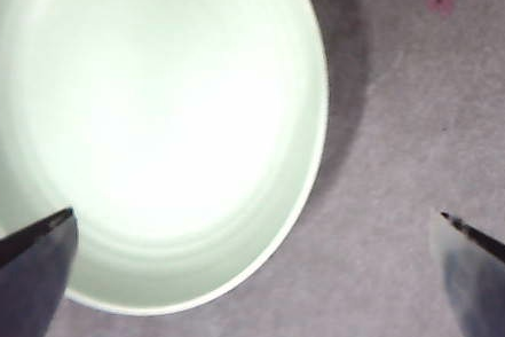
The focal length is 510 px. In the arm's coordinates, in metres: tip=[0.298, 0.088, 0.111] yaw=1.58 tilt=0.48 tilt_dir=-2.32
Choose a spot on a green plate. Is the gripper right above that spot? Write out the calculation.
Green plate: at (137, 76)
Where the gripper would land: (343, 173)
Error right in the picture ≈ -0.104 m
Error up in the picture ≈ 0.042 m
Picture right, in the arm's axes = (cos(yaw), sin(yaw)) = (cos(1.58), sin(1.58)) = (-0.009, 1.000)
Picture up, in the arm's axes = (-sin(yaw), cos(yaw)) = (-1.000, -0.009)
Move = error right * picture right + error up * picture up = -0.104 * (-0.009, 1.000) + 0.042 * (-1.000, -0.009) = (-0.041, -0.104) m
Target = tip + move = (0.298, 0.088) + (-0.041, -0.104) = (0.257, -0.016) m
Length of the move = sqrt((-0.041)^2 + (-0.104)^2) = 0.112 m
Lined up (within 0.02 m)? 0.112 >= 0.02, so no
